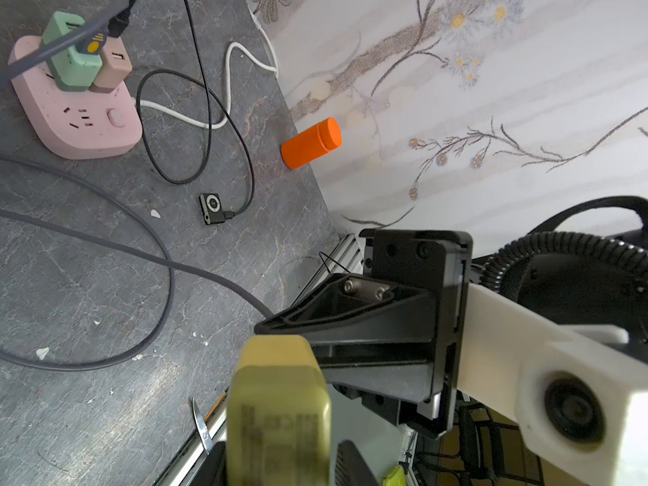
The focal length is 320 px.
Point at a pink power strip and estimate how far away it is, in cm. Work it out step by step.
Location: (86, 124)
Endpoints: (35, 131), (125, 86)
Span in pixels = sqrt((125 - 35)**2 + (131 - 86)**2) = 101 px
True span ~ 10.4 cm
Depth = focal length * true span / span in pixels = 320 * 10.4 / 101 = 33.0 cm
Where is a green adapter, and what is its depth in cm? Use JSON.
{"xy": [76, 63], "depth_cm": 26.8}
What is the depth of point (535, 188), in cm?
62.4
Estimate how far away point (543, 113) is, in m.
0.564
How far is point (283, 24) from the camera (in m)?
0.689
